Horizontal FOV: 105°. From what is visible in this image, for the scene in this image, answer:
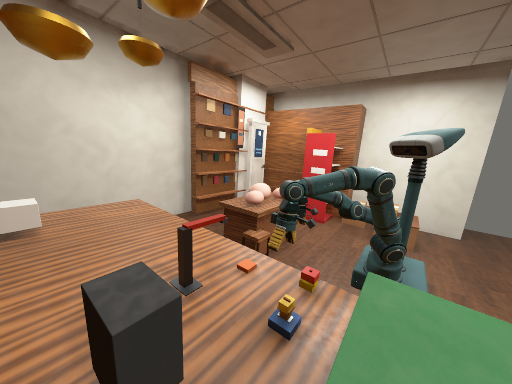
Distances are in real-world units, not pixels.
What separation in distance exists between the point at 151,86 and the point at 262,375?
13.917ft

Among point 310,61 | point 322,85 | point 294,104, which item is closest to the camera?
point 310,61

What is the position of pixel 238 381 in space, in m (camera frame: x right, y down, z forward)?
(-0.043, 0.469, 0.491)

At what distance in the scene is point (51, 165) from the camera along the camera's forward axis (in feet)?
8.870

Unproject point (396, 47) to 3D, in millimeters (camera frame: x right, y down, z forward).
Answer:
(2193, -2255, 3094)

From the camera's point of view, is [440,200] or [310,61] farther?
[440,200]

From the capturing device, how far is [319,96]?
516.7 cm

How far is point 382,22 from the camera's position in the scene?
2.537 meters

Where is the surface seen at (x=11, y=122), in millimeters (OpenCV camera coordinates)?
(-2929, -833, 2375)

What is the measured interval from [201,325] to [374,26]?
3.723 metres

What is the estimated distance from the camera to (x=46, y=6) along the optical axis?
243.1 centimetres

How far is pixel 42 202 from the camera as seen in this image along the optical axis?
2.698 meters

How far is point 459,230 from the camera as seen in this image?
3.888m

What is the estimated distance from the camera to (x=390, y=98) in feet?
14.020

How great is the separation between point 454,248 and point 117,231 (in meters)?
4.974

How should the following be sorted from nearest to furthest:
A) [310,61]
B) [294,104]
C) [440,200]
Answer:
1. [310,61]
2. [440,200]
3. [294,104]

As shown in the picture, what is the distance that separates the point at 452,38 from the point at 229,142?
404.1 cm

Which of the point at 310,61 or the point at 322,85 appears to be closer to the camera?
the point at 310,61

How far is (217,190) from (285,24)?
3.294 meters

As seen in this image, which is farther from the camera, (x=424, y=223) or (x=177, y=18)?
(x=424, y=223)

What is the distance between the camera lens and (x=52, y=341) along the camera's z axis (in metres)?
0.560

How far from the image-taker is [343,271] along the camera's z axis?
2609 mm

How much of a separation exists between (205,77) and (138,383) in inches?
179.98
